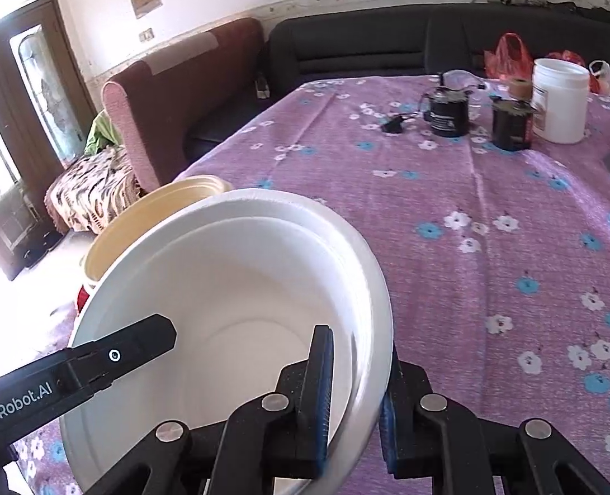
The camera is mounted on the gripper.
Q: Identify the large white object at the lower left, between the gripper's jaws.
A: It is a white bowl, with its rim held by the gripper.
Q: Range to the tabletop at (576, 263)? (in cm)
A: 23.1 centimeters
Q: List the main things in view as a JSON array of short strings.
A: ["white bowl", "yellowish container", "black gripper", "purple floral tablecloth", "small dark jars", "white plastic tub", "red plastic bag", "black sofa", "reddish-brown sofa", "door", "wall"]
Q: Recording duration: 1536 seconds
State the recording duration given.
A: 1536 seconds
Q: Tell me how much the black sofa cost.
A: The photo doesn't show what the sofa cost, so I can't tell.
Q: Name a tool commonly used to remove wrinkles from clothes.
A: A clothes iron
